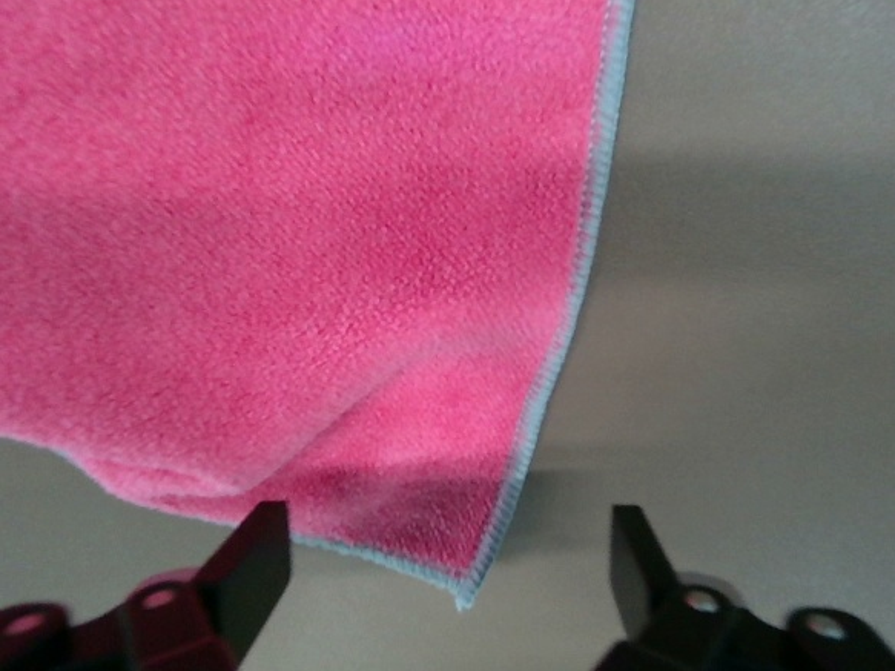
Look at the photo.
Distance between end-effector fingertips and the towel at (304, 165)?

Distance is 0.10 m.

